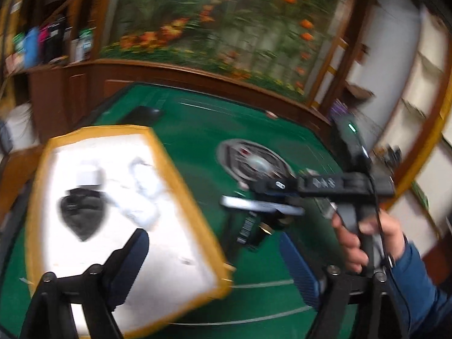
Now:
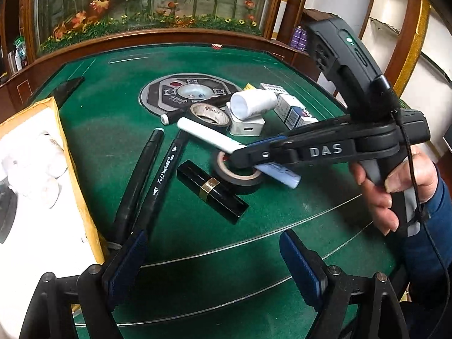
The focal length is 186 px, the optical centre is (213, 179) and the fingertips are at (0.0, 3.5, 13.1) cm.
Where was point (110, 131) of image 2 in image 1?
[198, 181]
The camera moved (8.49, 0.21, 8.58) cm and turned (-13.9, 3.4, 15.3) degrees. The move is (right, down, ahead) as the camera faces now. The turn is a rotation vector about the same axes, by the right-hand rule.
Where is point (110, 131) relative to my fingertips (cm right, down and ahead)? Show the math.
Match in image 1: (198, 181)
Lens distortion: too large to triangulate
Depth ≈ 21.4 cm
Right of the camera ≈ -13.7 cm
Down from the camera ≈ -6.4 cm
Offset = (right, down, depth) − fingertips = (-13.7, -6.4, 21.4) − (0.0, 3.5, 13.1) = (-13.7, -9.9, 8.3) cm
Between the fingers? no
